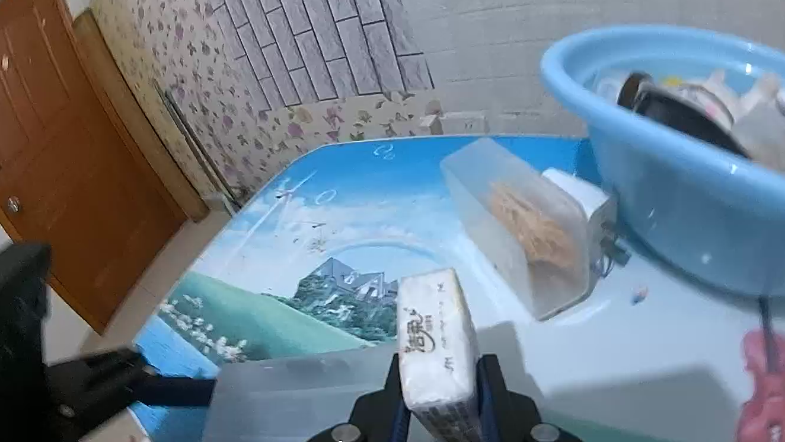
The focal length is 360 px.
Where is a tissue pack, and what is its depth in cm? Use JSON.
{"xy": [438, 344], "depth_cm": 10.1}
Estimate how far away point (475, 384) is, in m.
0.095
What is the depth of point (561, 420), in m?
0.136
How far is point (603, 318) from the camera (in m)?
0.164
